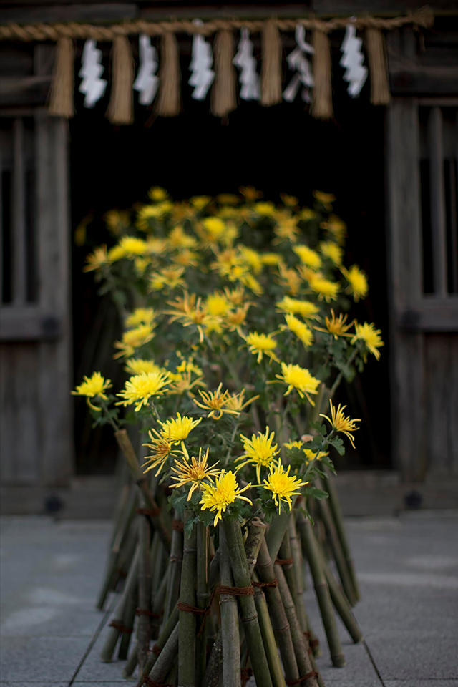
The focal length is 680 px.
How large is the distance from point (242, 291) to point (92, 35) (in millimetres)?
2115

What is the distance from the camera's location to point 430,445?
12.5 feet

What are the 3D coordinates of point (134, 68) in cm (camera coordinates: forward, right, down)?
(402, -56, -163)

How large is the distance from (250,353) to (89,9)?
2.87 meters

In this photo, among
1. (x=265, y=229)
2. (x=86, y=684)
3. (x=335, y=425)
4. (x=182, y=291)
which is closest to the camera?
(x=335, y=425)

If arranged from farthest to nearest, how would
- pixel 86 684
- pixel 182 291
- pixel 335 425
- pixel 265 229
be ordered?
pixel 265 229 > pixel 182 291 > pixel 86 684 > pixel 335 425

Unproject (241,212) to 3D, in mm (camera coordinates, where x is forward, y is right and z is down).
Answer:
(3494, 64, -675)

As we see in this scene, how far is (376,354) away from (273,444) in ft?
1.31

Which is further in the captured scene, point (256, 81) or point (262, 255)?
point (256, 81)

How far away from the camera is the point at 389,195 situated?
151 inches

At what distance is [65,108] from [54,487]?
6.83ft

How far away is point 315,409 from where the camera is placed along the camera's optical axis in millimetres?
2055

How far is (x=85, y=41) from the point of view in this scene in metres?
3.76

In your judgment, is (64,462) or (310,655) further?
(64,462)

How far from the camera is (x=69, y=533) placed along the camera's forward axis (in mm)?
3594

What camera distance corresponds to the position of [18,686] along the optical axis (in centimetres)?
199

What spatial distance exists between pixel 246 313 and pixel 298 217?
149cm

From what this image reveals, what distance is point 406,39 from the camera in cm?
376

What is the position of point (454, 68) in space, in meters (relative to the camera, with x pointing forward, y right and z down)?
(3.77, 1.25, -1.53)

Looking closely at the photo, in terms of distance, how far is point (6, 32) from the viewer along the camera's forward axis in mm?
3713

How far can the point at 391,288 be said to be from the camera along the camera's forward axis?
383cm

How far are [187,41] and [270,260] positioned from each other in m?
1.82
